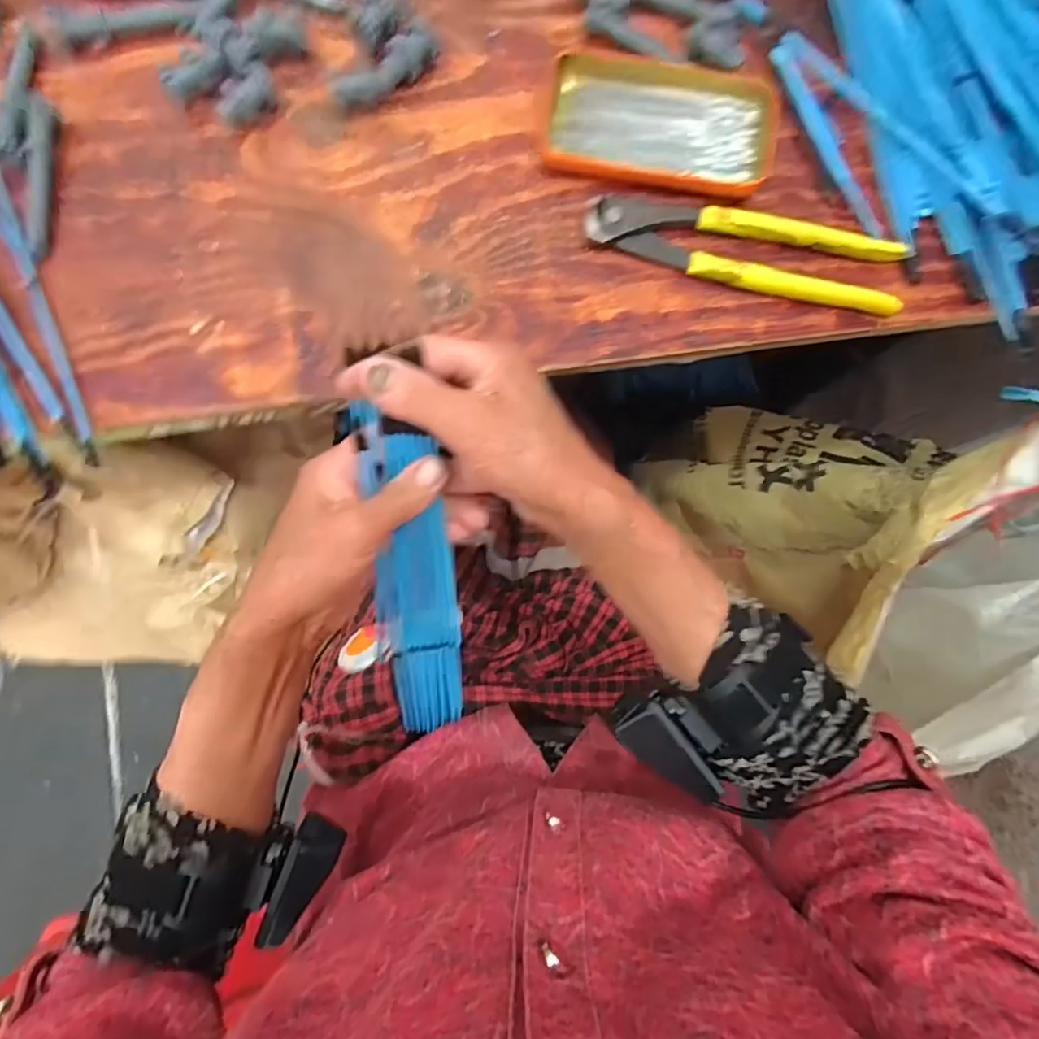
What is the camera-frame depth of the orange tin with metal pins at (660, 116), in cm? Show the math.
Edges: (549, 106), (774, 143)
True size across the line of sight ≈ 14.8 cm
Size in the image = √((774 − 549)² + (143 − 106)²) = 228 px
Focal length ≈ 590 px
Depth = focal length × true size ÷ size in the image = 590 × 14.8 ÷ 228 = 38.3 cm
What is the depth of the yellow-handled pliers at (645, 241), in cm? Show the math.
Edges: (585, 237), (903, 302)
True size across the line of sight ≈ 20.4 cm
Size in the image = √((903 − 585)² + (302 − 237)²) = 325 px
Depth = focal length × true size ÷ size in the image = 590 × 20.4 ÷ 325 = 37.0 cm
